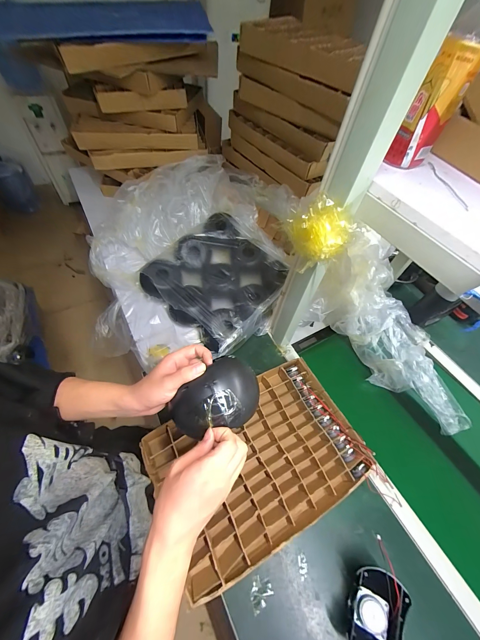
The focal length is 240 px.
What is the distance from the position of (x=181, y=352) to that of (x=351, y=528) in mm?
560

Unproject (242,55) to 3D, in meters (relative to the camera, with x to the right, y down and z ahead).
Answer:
(0.007, -0.826, 0.757)

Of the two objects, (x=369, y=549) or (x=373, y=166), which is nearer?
(x=373, y=166)

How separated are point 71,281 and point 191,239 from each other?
1.564m

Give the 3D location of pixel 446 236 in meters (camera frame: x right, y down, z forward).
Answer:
(0.264, -0.107, 0.310)

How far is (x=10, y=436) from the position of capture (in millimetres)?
242

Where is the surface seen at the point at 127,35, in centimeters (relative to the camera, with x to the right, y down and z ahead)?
(-33.3, -84.1, 71.6)

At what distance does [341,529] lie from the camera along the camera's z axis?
536 millimetres

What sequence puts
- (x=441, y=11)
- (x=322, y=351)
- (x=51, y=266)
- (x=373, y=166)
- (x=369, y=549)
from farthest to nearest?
(x=51, y=266)
(x=322, y=351)
(x=369, y=549)
(x=373, y=166)
(x=441, y=11)

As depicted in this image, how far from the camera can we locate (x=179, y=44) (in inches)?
30.39

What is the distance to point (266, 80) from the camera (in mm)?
775

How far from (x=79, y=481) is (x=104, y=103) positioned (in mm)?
1215

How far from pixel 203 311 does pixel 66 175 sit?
2364 millimetres

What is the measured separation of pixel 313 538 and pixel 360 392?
1.339 feet

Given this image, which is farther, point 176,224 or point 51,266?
point 51,266

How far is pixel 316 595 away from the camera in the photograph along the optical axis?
47.4 centimetres

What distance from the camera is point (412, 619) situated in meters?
0.467

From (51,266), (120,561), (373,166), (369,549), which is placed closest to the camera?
(120,561)

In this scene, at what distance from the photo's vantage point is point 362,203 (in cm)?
39.0

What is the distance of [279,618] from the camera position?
0.457 metres

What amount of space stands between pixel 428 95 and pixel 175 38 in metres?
0.839

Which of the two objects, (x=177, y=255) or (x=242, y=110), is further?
(x=242, y=110)

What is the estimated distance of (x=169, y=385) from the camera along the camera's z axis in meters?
0.309
